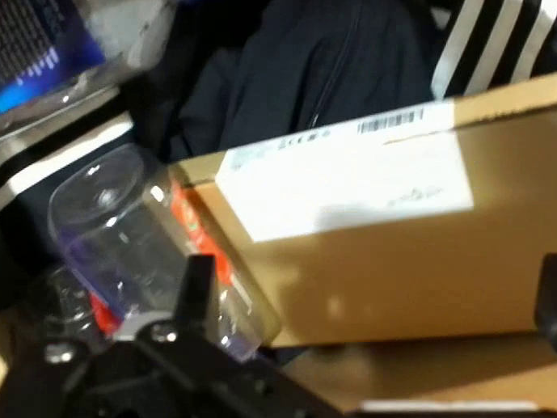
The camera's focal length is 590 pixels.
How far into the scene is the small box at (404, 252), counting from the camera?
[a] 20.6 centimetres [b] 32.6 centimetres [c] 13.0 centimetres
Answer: [b]
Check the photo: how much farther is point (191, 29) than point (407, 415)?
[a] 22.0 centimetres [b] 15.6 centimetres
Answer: [a]
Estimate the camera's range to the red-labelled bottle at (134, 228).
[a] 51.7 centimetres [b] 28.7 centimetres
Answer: [b]
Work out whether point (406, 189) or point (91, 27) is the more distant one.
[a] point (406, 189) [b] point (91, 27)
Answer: [a]
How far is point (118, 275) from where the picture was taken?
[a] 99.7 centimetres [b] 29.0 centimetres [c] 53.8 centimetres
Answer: [b]
